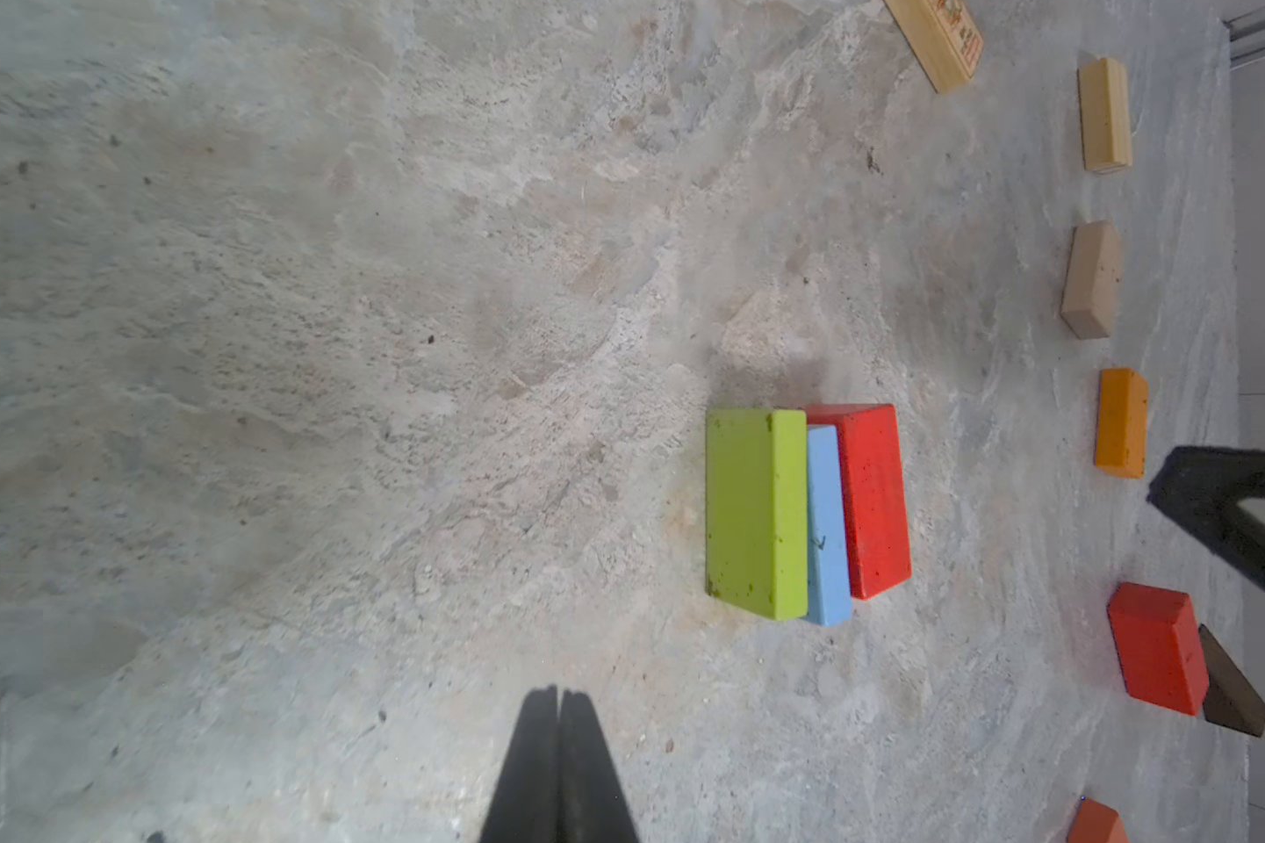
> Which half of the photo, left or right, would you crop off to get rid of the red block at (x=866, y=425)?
Right
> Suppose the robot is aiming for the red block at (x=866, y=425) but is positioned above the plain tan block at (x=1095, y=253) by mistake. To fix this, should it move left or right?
Left
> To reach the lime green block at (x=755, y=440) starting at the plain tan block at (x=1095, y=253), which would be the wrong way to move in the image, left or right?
Right
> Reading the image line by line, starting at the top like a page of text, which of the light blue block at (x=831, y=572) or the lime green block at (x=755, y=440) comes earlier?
The lime green block
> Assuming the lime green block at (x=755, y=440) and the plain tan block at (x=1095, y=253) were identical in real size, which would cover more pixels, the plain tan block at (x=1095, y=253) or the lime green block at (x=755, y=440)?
The lime green block
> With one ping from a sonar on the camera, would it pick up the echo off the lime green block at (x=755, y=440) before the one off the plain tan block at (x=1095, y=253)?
Yes
